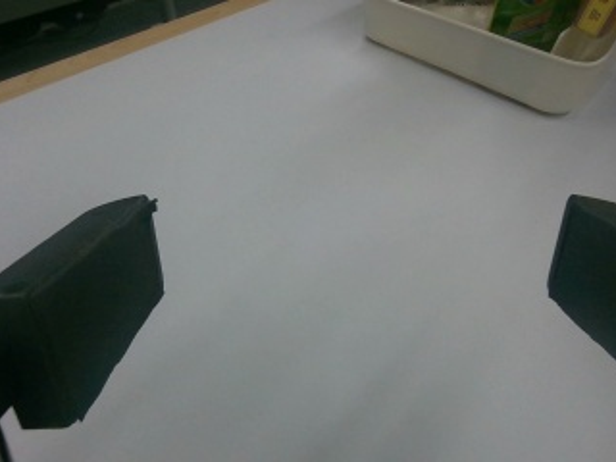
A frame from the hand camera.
Out of the point at (x=561, y=372) and the point at (x=170, y=193), closest to the camera is the point at (x=561, y=372).
The camera is separated from the point at (x=251, y=187) by 28.0 centimetres.
The point at (x=197, y=258) is at a depth of 24.2 centimetres.
Comparing how far the point at (x=101, y=162) and the point at (x=4, y=226) are from the camera, the nearer is the point at (x=4, y=226).
The distance from the point at (x=197, y=258) to the point at (x=561, y=372) is 19.9 centimetres.
The z-distance from the camera to the point at (x=376, y=218) is 26.2 centimetres.
